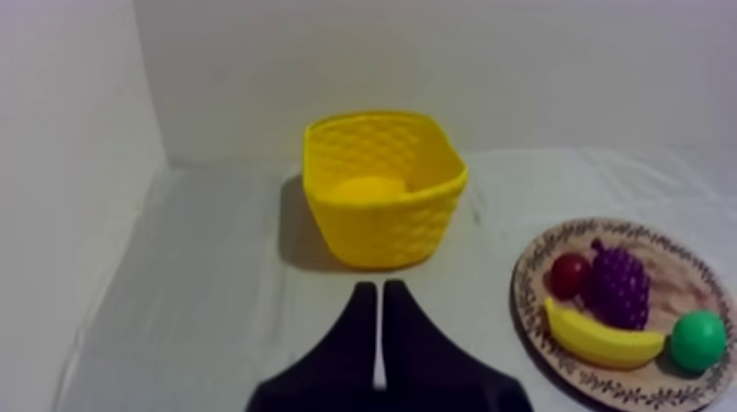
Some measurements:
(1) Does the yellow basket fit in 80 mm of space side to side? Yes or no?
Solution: No.
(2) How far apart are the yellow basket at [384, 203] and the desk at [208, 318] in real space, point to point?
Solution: 243 mm.
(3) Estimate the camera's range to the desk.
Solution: 459 mm.
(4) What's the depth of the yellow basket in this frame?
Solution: 446 mm.
